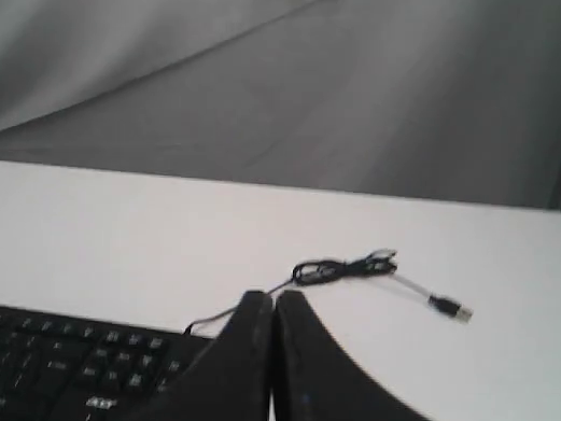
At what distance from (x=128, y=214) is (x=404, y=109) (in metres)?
0.67

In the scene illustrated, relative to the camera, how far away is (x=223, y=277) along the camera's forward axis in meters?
0.56

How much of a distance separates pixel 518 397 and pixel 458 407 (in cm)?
5.2

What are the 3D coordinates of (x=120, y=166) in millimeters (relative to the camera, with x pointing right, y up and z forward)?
(-407, 112, 1338)

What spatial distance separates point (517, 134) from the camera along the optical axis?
3.606ft

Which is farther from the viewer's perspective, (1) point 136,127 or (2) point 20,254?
(1) point 136,127

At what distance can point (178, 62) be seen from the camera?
3.828 feet

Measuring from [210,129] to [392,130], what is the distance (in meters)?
0.42

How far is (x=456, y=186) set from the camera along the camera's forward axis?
117.8 cm

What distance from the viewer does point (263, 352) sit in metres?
0.09

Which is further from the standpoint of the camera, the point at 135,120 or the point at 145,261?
the point at 135,120

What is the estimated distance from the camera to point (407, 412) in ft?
0.23

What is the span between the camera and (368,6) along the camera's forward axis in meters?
1.04

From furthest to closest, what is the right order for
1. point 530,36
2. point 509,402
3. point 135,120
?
point 135,120 > point 530,36 > point 509,402

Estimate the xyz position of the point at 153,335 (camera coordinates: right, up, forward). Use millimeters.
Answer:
(-110, -108, 456)

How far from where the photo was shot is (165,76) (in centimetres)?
119.1

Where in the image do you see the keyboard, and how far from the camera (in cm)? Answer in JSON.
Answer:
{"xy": [19, 380], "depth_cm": 41.0}

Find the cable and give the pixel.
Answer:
(341, 268)

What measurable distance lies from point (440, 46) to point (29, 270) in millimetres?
843
